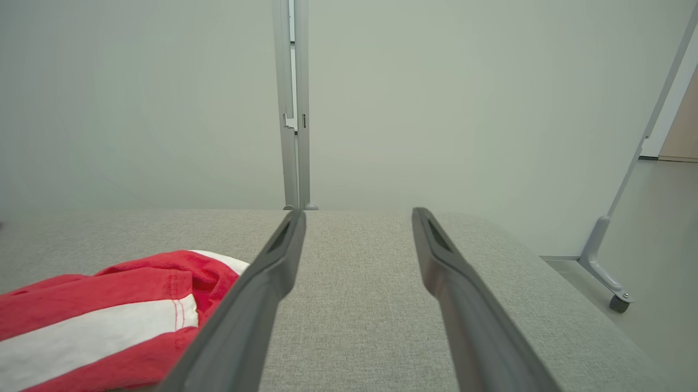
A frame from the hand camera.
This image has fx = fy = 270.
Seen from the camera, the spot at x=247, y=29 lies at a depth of 24.8 inches.
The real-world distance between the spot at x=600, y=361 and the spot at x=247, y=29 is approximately 32.6 inches.
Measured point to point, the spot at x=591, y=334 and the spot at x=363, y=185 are 23.4 inches apart.
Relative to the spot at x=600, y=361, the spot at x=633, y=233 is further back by 36.9 inches.
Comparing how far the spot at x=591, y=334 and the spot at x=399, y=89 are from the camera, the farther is the spot at x=399, y=89.
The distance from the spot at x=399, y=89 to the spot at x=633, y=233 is 53.4 inches.
